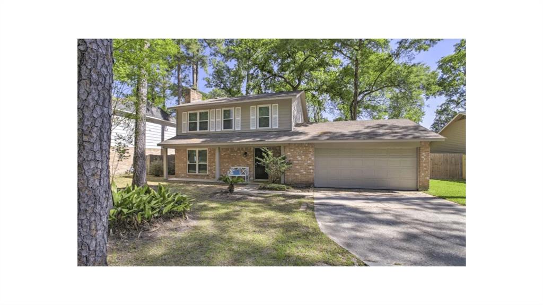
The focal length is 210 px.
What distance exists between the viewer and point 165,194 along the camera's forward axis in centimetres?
450

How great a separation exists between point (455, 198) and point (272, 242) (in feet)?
22.4

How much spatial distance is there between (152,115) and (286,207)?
14.0 metres

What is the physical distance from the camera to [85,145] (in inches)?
79.8

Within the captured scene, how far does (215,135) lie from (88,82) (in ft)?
31.4

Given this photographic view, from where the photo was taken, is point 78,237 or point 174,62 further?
point 174,62

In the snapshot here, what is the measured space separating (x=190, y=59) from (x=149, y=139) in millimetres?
8074

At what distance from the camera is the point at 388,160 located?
28.1 feet

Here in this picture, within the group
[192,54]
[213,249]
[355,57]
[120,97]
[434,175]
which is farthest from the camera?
[192,54]

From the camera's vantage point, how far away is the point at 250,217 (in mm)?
4664

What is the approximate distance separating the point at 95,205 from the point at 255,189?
6482 mm

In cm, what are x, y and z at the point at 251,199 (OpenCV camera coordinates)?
(-62, 147, 653)

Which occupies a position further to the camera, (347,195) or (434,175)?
(434,175)

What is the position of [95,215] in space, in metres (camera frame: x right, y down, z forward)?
(-1.78, 0.63, 2.12)

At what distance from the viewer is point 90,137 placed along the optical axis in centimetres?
203

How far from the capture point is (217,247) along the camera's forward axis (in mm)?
3025

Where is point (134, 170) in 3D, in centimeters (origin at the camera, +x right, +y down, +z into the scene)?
(-534, 70, 816)

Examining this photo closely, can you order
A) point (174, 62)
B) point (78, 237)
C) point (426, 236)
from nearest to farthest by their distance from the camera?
point (78, 237) → point (426, 236) → point (174, 62)

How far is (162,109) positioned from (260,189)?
14.9m

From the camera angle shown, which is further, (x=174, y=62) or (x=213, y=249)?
(x=174, y=62)

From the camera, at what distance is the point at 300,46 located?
13250mm

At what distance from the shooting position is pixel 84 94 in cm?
203

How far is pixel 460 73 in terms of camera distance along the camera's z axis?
15.8 meters
